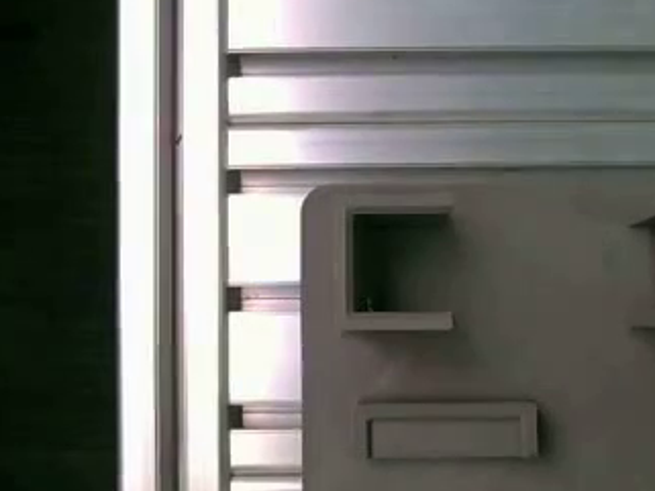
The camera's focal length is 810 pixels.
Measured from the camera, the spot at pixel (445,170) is 276 mm away.
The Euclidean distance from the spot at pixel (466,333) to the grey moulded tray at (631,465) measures 70 mm.
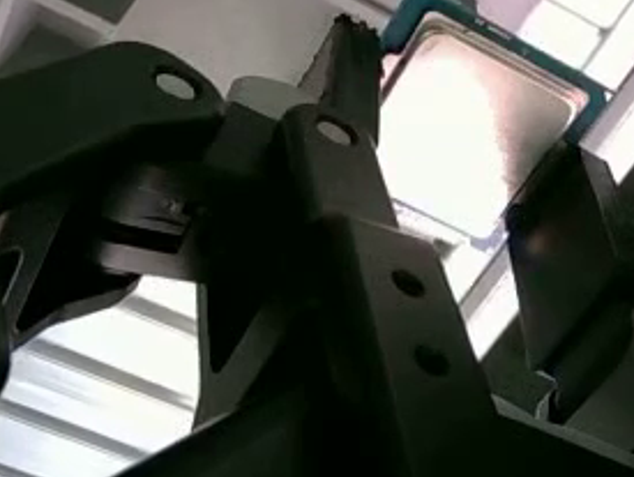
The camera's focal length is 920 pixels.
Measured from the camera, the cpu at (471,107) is 149 mm away.
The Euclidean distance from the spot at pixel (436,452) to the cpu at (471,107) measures 87 mm.
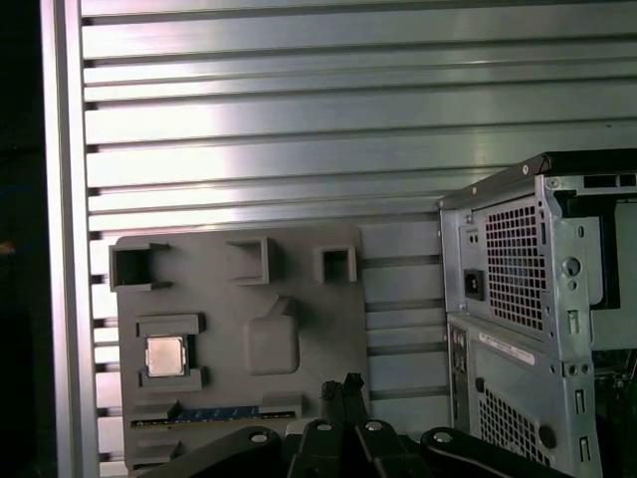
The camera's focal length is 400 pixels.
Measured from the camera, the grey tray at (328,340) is 352 mm away.
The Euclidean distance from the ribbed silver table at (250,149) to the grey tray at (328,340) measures 187 mm.
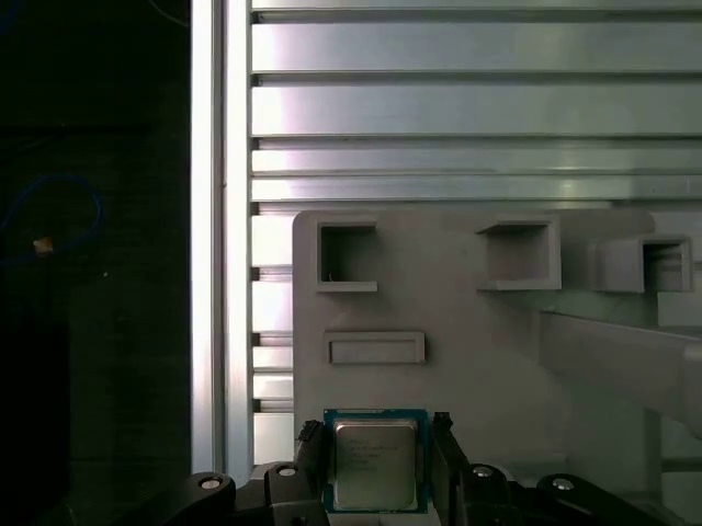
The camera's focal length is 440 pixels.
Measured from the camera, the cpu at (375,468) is 152 mm away.
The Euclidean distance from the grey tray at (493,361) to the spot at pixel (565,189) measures 115 mm.
